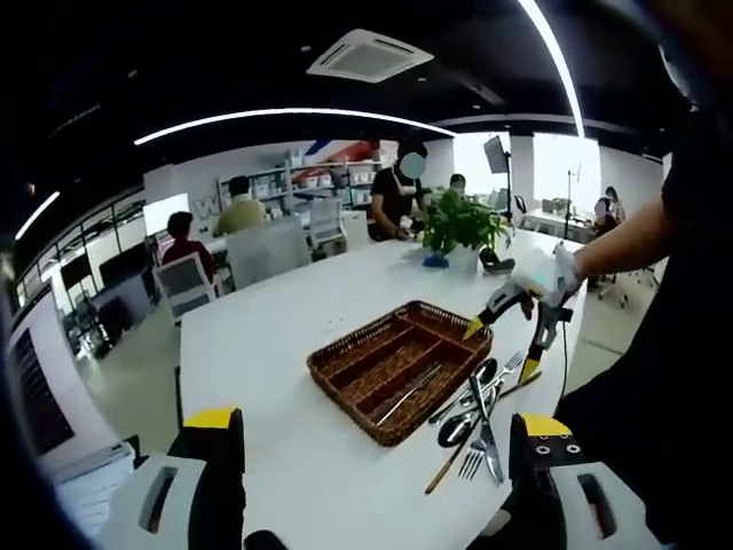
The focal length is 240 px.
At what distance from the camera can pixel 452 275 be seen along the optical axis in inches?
37.56

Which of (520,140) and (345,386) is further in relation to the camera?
(520,140)

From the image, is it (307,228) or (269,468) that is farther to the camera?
(307,228)

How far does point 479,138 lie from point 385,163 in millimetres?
2617

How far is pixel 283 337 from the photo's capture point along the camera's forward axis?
647 millimetres

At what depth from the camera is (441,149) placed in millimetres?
5287

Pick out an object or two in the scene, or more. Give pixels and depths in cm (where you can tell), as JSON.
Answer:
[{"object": "wicker tray", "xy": [344, 358]}, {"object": "potted plant", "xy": [462, 224], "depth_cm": 83.0}, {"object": "wooden chopstick", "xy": [440, 478], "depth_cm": 27.7}, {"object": "white table", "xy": [276, 332], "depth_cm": 67.3}]

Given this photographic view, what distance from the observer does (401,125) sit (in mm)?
5343

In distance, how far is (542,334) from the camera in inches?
11.85

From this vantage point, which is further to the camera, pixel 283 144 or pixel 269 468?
pixel 283 144

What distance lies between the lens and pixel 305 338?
2.093ft

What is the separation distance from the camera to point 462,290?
82.7 cm

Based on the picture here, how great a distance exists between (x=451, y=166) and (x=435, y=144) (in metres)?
0.817

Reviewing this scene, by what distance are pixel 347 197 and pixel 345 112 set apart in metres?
1.758

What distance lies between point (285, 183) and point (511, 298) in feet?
18.333

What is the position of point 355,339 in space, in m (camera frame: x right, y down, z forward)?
(-0.059, 0.100, 0.571)

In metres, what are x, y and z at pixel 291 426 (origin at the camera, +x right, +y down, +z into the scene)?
(-0.164, 0.238, 0.380)

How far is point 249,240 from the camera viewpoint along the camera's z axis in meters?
1.162
